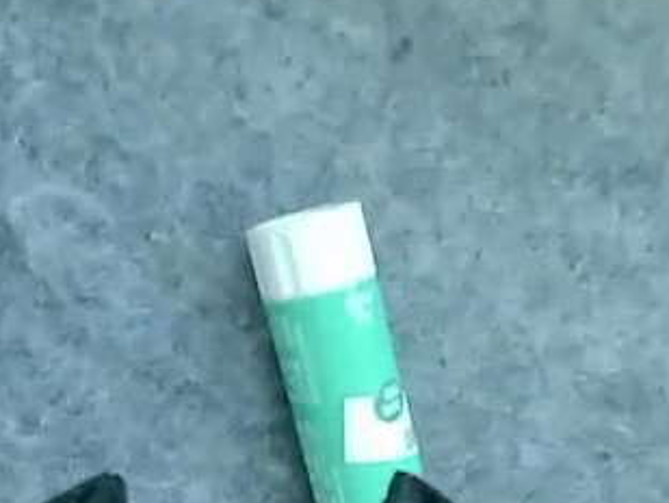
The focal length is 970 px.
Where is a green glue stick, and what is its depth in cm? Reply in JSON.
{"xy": [312, 256], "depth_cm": 15.7}
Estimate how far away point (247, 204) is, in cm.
17.4
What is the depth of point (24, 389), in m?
0.17
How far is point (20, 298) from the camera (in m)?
0.17
